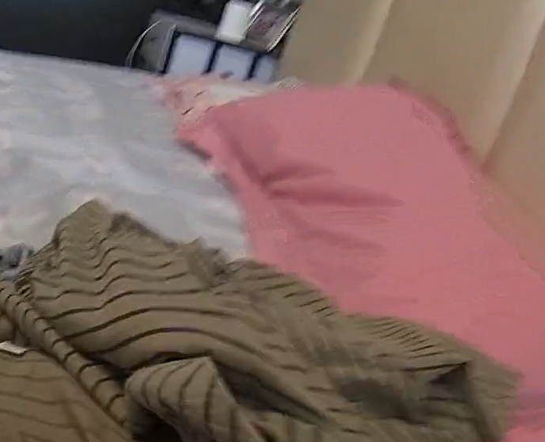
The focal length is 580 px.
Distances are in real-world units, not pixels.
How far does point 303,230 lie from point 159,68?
1.188m

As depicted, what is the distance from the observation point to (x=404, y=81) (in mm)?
1135

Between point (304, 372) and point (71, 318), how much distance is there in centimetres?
11.5

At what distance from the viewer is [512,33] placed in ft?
2.876

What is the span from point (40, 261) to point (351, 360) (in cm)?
20.4

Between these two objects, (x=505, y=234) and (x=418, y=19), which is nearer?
(x=505, y=234)

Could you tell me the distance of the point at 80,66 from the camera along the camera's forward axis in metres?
1.416

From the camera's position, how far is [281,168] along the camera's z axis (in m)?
0.791

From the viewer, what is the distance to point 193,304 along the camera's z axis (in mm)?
255

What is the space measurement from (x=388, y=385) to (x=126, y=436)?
158 millimetres

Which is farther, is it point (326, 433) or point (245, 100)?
point (245, 100)

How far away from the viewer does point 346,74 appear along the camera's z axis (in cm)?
133.9

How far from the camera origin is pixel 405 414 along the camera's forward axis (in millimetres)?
329

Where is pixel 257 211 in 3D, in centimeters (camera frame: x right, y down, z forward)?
(-1.9, -1.2, 75.8)

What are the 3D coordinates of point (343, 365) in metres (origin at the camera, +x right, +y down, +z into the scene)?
(0.038, 0.077, 0.310)

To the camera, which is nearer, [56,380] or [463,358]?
[56,380]

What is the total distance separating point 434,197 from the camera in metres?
0.666
